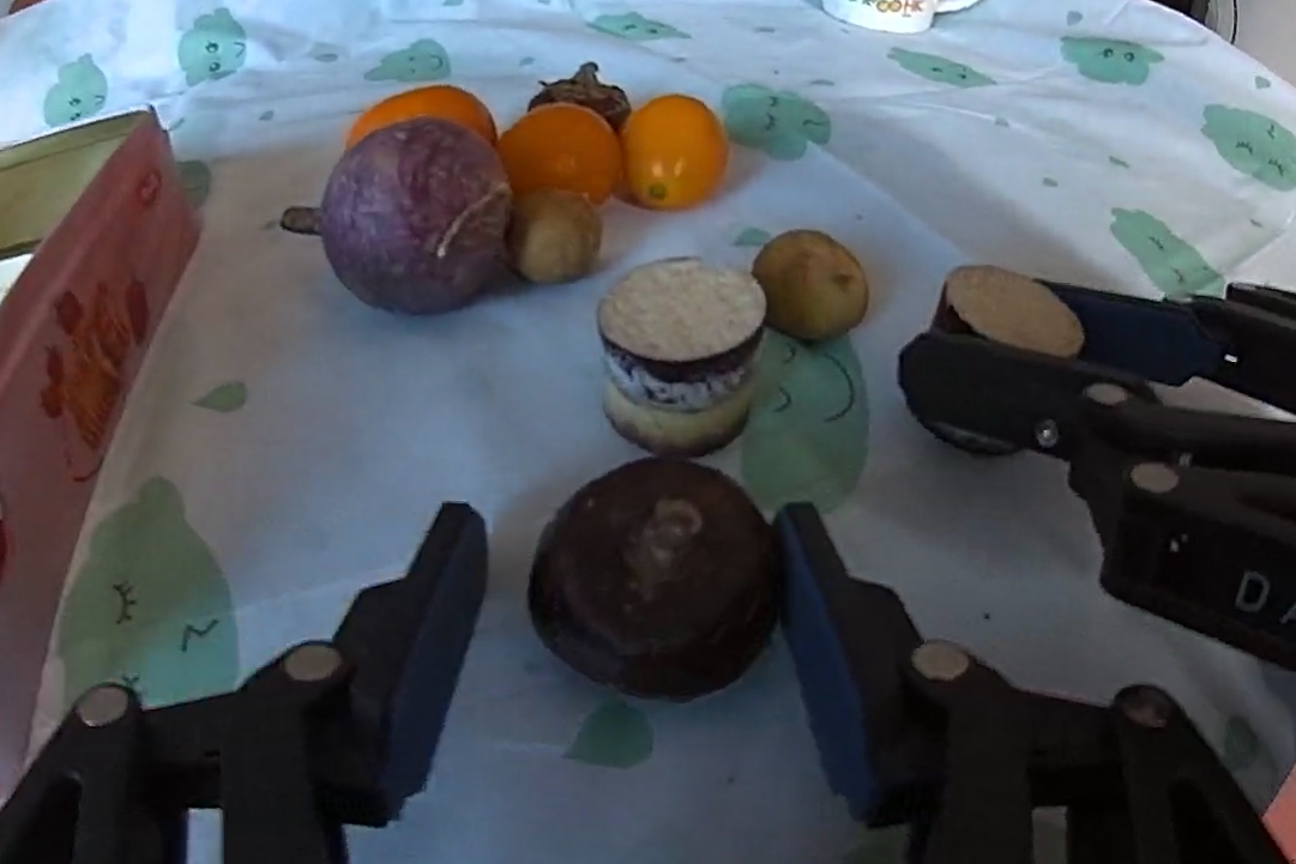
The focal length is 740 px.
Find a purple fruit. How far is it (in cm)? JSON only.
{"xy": [416, 206], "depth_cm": 15.5}
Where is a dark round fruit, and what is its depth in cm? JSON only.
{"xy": [656, 574], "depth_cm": 10.0}
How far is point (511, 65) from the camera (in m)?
0.34
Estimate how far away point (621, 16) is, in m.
0.40
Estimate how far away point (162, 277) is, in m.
0.19
